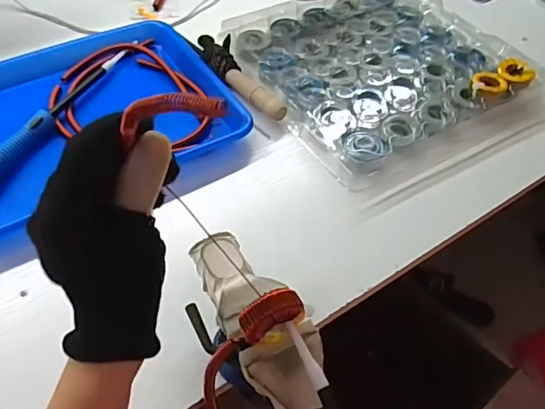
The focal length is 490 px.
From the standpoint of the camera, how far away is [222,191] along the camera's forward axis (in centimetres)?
52.0

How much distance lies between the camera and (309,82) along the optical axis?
23.53 inches

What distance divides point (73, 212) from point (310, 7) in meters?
0.541

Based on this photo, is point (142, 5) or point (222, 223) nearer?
point (222, 223)

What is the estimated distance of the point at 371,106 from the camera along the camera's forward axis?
0.573m

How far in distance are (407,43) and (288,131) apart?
0.208 m

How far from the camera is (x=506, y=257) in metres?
1.296

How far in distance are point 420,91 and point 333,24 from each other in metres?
0.170

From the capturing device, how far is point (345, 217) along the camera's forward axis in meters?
0.530

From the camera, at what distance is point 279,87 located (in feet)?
1.970

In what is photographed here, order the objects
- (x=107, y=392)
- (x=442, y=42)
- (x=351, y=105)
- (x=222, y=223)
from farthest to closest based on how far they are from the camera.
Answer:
(x=442, y=42)
(x=351, y=105)
(x=222, y=223)
(x=107, y=392)

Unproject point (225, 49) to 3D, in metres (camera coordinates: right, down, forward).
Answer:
(-0.059, -0.188, 0.612)

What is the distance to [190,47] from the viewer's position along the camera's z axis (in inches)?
24.66

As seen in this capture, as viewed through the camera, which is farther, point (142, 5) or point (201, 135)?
point (142, 5)

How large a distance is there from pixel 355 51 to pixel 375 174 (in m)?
0.198

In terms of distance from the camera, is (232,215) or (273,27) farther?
(273,27)

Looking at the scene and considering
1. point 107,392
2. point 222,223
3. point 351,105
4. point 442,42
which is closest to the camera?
point 107,392

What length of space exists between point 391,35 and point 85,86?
39.6cm

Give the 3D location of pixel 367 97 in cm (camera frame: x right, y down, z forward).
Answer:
(10.9, -12.3, 58.4)

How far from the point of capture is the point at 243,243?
525 mm

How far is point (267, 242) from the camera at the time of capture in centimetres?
53.0

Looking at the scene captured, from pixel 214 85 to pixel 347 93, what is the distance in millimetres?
155

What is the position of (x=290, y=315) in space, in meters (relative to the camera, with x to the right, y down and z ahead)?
(0.010, 0.067, 0.295)
